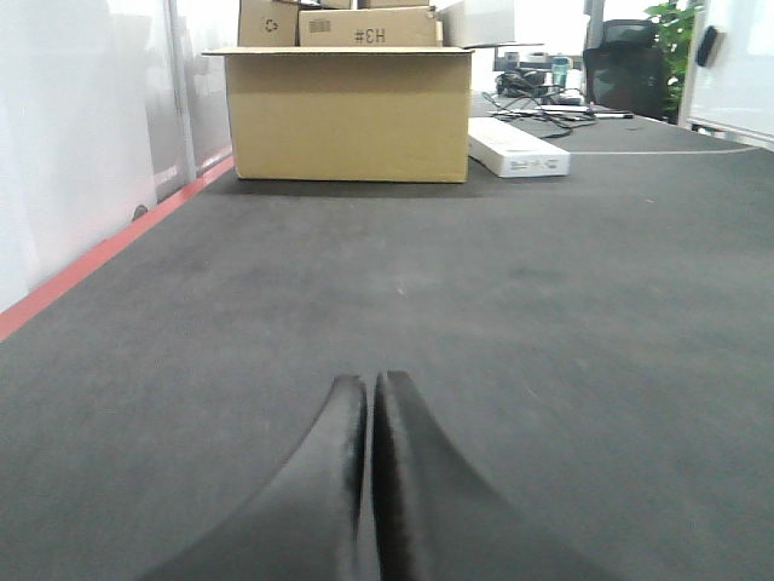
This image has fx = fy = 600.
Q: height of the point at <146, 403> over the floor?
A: 0 cm
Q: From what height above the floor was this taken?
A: 26 cm
